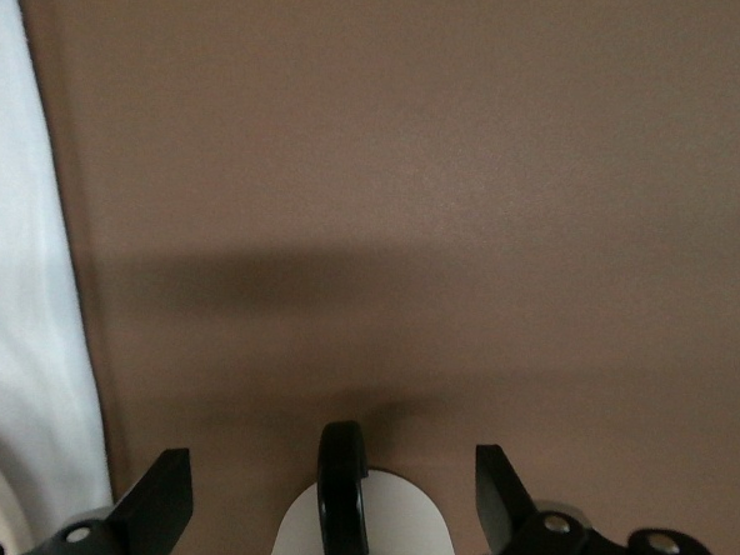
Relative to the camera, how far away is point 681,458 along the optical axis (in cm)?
24.0

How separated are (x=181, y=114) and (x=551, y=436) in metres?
0.237

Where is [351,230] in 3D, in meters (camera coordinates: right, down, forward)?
(-0.009, -0.022, 0.230)

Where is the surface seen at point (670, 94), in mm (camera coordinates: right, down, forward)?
(140, -85, 224)

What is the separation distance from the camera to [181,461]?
0.463ft

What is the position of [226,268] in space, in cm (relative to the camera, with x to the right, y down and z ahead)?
(-6.9, -0.5, 23.2)

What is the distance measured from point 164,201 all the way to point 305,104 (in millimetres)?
81

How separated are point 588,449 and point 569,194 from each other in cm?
12.6

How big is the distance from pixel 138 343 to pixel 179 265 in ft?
0.144

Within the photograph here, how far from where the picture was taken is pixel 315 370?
9.31 inches

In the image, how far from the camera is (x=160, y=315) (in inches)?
9.21

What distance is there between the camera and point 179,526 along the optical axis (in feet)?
0.453

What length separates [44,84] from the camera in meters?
0.224

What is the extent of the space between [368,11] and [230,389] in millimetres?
190

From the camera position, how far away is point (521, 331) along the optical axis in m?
0.234

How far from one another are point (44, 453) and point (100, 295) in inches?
3.34

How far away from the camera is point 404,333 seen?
0.234 metres

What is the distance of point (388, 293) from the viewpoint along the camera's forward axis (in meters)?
0.233
